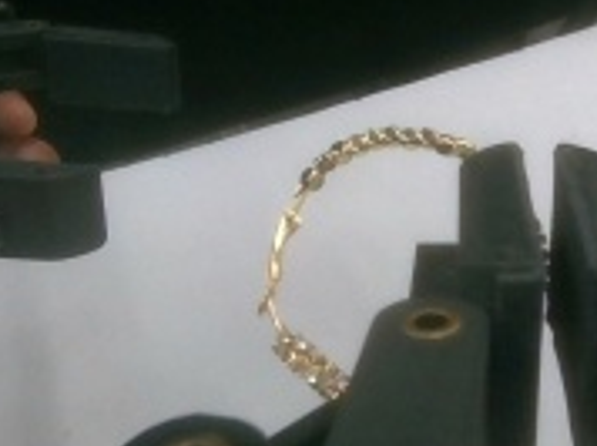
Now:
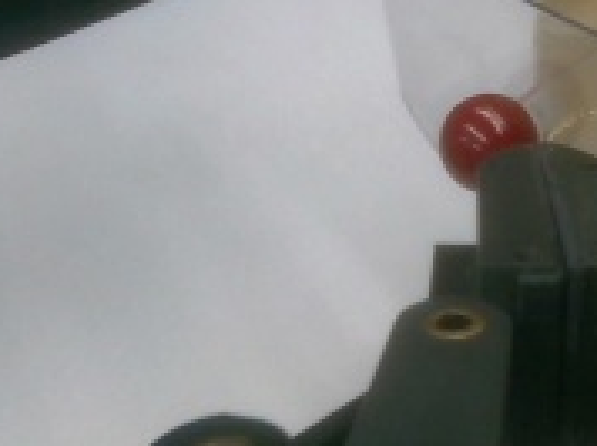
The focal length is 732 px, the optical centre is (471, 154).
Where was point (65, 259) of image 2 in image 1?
[231, 392]
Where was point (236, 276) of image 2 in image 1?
out of view
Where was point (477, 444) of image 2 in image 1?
on the gripper
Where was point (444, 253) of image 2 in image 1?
on the gripper
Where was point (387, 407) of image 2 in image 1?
on the gripper
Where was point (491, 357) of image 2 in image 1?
on the gripper
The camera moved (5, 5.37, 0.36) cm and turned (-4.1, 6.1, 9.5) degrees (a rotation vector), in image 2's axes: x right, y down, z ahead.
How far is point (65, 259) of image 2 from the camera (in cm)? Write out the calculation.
Same point in image 1: (231, 392)
Lens distortion: small
Without the rotation = (231, 392) rotated by (4.1, -6.1, -9.5) degrees = (188, 386)
Shift in y = 386 - 259 = 127 px
Pixels from centre = 386 - 154 = 232 px
Depth = (focal length · move down - pixels from centre · move ahead) / shift = (732 · 5.37 - 232 · 0.36) / 127 = (3930.84 - 83.52) / 127 = 3847.32 / 127 = 30.3 cm
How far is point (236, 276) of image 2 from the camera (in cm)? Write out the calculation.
Same point in image 1: out of view, so can't triangulate
Depth ≈ 28.8 cm
